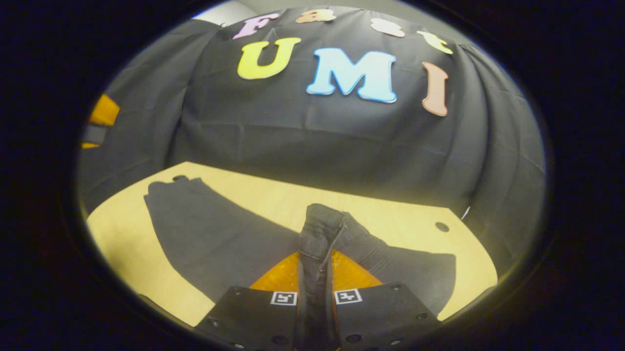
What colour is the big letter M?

Blue

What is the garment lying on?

A pale wooden table

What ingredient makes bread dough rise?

Yeast

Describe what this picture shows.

A fisheye view of a gripper with orange fingers pinching a dark garment on a pale wooden table, with colourful letters spelling "Fast UMI" on a black cloth behind.

How far off is the table at <274, 195> from whoever took this picture?

44.6 centimetres

